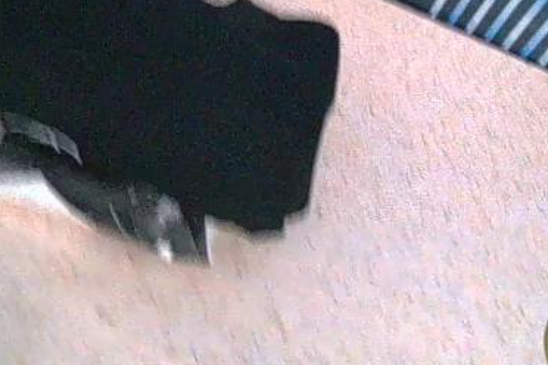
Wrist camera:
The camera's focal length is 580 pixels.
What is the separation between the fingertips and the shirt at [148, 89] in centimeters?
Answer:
24.0
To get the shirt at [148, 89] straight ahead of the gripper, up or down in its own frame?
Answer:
down
